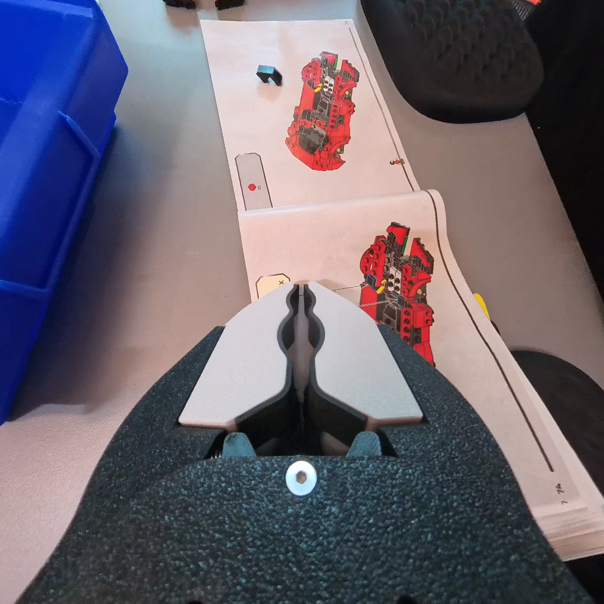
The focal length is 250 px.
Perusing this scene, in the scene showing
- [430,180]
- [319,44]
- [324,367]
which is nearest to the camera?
[324,367]

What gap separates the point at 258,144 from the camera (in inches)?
6.87

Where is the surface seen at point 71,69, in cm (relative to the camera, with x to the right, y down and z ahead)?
(-10.2, -10.3, 11.2)

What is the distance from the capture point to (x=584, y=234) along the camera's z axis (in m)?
0.179

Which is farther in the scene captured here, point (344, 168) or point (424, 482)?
point (344, 168)

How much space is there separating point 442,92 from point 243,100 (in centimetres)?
14.6

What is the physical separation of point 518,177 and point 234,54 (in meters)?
0.236

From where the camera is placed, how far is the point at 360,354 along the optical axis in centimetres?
8.3

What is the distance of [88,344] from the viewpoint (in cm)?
13.1

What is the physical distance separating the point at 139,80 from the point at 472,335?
0.275m

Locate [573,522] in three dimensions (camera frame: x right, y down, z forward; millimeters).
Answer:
(112, 91, 105)

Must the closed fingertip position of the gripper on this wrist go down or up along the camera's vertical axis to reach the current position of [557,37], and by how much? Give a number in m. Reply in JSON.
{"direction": "up", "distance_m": 0.192}

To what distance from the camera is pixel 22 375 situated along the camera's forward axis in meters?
0.118

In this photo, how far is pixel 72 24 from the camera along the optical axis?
119 millimetres

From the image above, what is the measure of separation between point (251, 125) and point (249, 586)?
0.721 ft

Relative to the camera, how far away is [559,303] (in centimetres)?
16.8

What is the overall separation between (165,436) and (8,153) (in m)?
0.127

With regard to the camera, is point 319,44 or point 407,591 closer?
point 407,591

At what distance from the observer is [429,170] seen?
18.6 cm

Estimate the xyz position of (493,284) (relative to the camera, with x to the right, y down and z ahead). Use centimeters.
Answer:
(12.5, -1.1, 16.6)

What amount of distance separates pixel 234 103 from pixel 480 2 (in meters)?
0.231

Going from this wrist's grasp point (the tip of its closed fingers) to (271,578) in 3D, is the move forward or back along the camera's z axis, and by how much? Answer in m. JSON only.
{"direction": "back", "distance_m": 0.106}

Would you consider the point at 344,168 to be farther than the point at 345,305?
Yes

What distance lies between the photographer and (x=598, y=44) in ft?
0.552

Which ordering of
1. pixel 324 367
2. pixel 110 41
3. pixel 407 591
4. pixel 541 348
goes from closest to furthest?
pixel 407 591, pixel 324 367, pixel 110 41, pixel 541 348

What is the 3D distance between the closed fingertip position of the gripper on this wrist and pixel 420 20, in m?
0.240

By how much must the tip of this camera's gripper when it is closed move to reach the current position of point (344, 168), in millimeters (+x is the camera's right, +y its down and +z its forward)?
(30, -84, 32)
